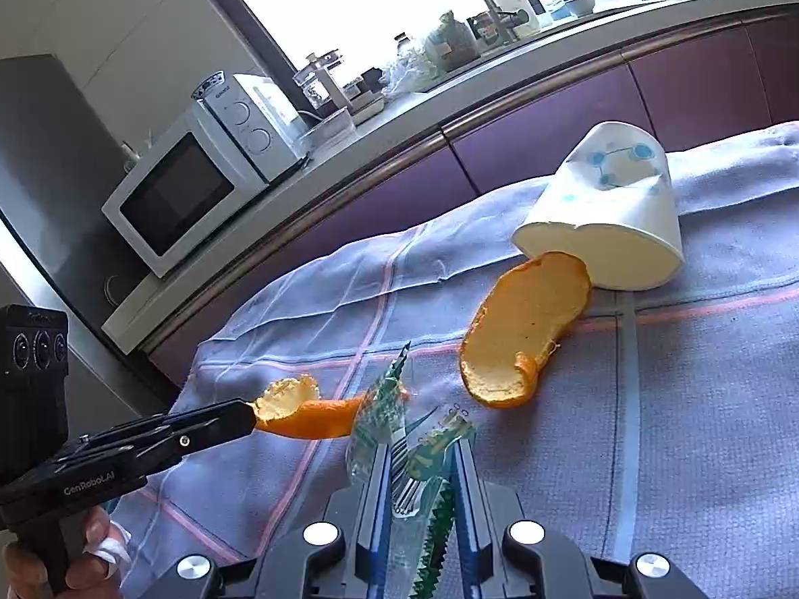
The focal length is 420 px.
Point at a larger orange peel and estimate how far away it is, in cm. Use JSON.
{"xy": [521, 333], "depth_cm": 17.8}
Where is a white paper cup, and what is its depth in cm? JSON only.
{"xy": [613, 218], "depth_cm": 15.5}
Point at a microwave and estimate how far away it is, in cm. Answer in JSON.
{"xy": [187, 191], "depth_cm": 73.7}
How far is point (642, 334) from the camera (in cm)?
16.0
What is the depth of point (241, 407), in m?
0.19
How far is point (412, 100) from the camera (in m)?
0.65
